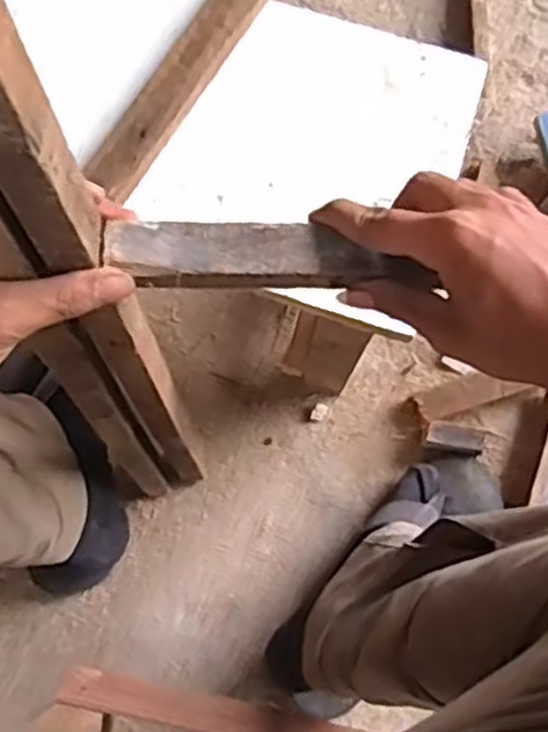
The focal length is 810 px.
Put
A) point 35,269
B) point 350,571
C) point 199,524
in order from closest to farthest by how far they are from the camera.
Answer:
point 35,269 → point 350,571 → point 199,524

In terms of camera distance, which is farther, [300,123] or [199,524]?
[199,524]

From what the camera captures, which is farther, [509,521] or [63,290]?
[509,521]

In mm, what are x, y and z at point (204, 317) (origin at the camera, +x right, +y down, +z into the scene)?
(-71, -51, 832)

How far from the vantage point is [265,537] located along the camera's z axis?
0.786 metres

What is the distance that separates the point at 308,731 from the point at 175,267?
0.468 meters

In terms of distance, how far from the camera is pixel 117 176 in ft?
1.807

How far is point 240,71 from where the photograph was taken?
1.979 feet

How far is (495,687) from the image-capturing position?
0.408m

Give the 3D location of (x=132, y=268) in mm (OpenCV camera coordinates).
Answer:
(-67, -46, 384)

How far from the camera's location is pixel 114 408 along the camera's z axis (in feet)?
1.826

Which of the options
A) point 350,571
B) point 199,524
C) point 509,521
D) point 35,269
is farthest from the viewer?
point 199,524

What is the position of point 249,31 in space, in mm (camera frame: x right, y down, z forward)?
(-18, -252, 606)

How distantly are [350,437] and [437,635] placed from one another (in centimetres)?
30.0

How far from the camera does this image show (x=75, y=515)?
671 millimetres

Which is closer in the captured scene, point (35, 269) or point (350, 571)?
point (35, 269)

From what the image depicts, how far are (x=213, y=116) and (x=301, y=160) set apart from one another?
73mm

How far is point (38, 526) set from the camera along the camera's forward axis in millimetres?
631

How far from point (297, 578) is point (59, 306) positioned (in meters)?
0.484

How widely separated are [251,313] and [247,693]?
363 millimetres

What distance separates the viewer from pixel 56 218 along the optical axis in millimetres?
336

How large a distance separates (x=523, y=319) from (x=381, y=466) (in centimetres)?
47.7

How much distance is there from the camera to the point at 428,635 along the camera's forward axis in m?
0.533
